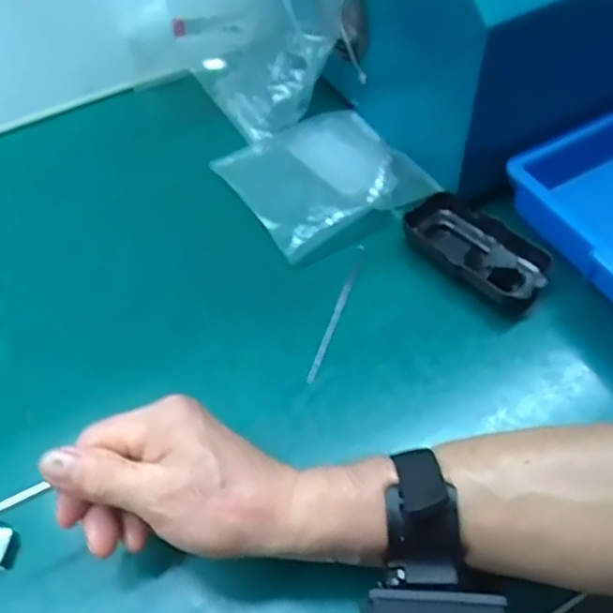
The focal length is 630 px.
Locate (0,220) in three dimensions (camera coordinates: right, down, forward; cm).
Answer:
(-26.0, -7.3, 53.8)

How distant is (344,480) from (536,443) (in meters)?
0.104

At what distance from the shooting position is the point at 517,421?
407 millimetres

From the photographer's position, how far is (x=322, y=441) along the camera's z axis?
40.9cm

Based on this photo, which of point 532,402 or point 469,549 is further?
point 532,402

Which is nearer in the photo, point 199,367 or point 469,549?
point 469,549

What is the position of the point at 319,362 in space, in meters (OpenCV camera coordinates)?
(0.009, 0.038, 0.437)

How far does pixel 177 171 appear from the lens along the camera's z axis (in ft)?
1.812

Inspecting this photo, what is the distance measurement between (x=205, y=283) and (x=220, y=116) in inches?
7.03

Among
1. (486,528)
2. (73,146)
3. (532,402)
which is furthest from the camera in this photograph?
(73,146)

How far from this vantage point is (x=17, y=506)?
0.385 metres

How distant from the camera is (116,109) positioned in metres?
0.599

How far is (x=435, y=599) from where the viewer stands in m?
0.313

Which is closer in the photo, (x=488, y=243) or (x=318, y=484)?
(x=318, y=484)

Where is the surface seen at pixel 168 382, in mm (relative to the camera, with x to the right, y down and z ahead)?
(-97, 54, 446)

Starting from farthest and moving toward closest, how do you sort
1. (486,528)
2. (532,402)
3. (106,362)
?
1. (106,362)
2. (532,402)
3. (486,528)

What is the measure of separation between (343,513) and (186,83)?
45.1 centimetres

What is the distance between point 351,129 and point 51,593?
1.368 ft

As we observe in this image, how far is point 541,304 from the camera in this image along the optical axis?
46.3cm

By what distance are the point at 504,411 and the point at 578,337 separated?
0.092 metres

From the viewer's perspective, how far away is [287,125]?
22.02 inches

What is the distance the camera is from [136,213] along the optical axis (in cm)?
54.1

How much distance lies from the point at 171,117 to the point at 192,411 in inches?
13.73
